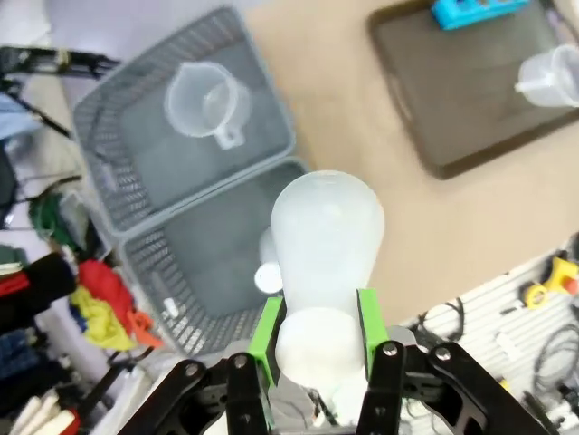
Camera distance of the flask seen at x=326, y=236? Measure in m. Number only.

0.177

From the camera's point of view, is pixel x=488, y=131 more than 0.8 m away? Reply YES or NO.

NO

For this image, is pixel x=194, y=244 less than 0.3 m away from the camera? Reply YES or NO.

NO

